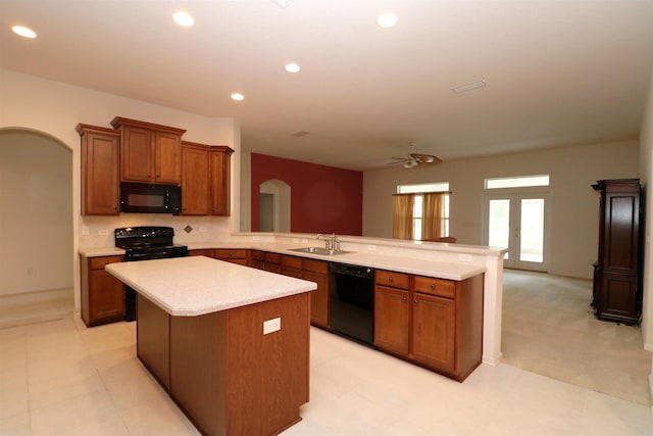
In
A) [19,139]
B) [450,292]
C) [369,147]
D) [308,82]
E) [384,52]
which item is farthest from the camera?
[369,147]

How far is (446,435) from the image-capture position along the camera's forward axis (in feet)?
6.19

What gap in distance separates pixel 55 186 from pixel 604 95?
7408mm

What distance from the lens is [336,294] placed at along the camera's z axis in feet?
10.9

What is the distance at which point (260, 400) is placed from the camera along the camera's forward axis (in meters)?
1.81

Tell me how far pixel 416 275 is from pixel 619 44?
8.61 feet

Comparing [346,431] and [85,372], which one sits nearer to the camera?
[346,431]

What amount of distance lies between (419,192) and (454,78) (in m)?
5.80

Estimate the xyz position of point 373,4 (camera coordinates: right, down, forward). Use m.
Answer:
(0.34, -1.52, 2.25)

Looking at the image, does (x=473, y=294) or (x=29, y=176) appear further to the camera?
(x=29, y=176)

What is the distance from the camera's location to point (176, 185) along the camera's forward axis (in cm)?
439

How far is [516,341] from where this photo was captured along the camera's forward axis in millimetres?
3307

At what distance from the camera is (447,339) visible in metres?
2.49

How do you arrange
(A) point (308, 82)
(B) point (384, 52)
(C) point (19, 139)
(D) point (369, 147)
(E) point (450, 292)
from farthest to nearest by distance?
1. (D) point (369, 147)
2. (C) point (19, 139)
3. (A) point (308, 82)
4. (B) point (384, 52)
5. (E) point (450, 292)

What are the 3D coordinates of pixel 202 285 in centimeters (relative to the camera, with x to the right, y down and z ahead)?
(-76, 41, 193)

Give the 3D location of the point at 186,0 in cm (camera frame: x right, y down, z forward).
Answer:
(-99, -154, 223)

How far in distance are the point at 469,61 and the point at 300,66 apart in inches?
65.4

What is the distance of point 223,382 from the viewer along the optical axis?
168cm

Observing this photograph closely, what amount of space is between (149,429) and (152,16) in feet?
9.45

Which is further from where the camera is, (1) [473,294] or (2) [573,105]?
(2) [573,105]

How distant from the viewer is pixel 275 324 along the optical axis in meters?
1.86

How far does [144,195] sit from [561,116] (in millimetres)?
5947

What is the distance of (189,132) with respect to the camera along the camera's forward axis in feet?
15.8
